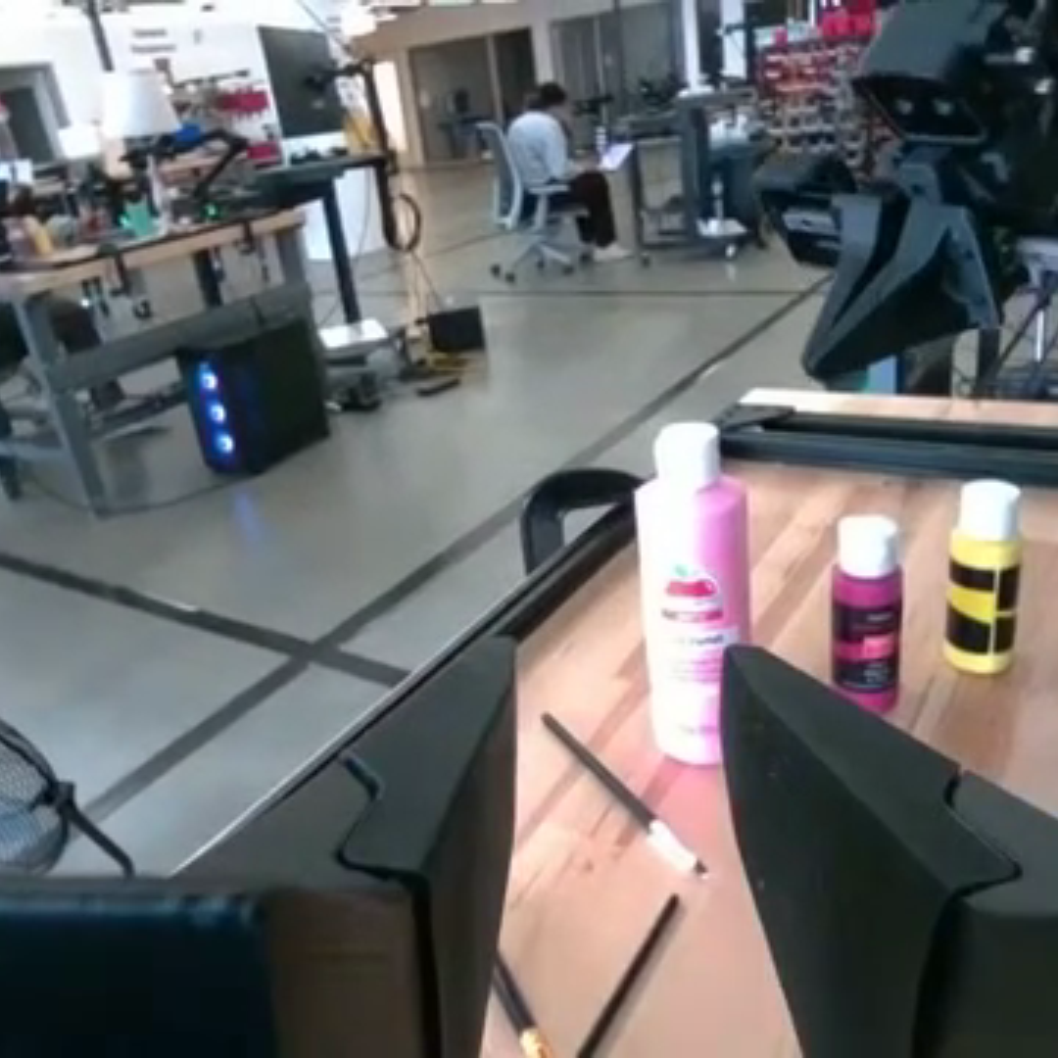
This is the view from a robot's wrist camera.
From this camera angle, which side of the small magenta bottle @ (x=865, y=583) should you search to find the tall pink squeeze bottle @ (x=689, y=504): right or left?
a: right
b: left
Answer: b
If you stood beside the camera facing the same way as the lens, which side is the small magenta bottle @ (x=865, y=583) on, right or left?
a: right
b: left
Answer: a
